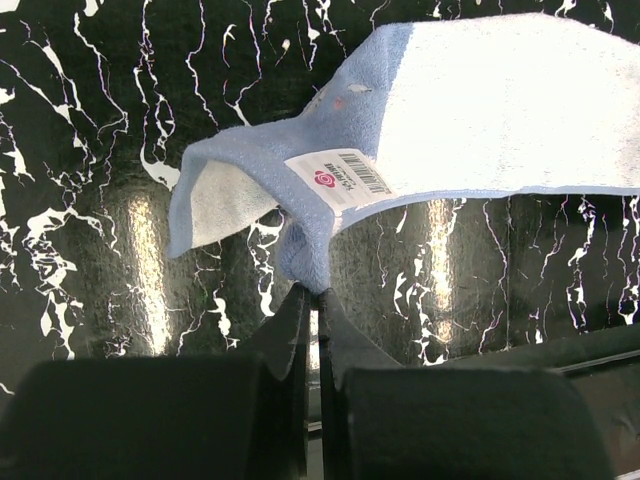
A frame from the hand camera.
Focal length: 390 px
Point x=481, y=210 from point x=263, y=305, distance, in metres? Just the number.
0.193
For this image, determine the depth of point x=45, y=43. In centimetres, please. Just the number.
23.5
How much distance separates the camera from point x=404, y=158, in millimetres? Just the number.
268
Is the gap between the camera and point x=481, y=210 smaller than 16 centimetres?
No.
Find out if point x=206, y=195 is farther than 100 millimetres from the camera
Yes.
